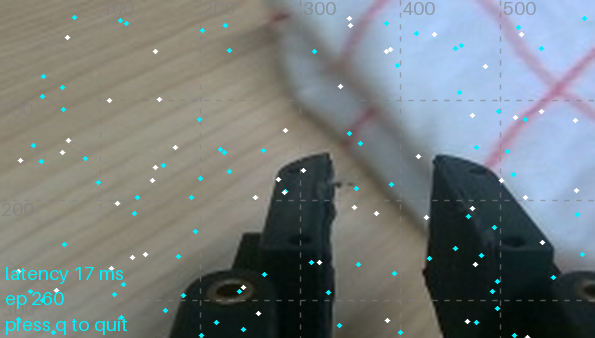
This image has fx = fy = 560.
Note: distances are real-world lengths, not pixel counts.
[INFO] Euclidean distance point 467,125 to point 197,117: 0.072 m
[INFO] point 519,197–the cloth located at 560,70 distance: 0.044 m
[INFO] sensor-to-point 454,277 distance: 0.084 m
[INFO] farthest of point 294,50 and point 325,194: point 294,50
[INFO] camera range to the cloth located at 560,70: 0.147 m
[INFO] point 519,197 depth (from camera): 0.126 m
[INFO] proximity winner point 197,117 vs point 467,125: point 467,125
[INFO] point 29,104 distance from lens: 0.152 m
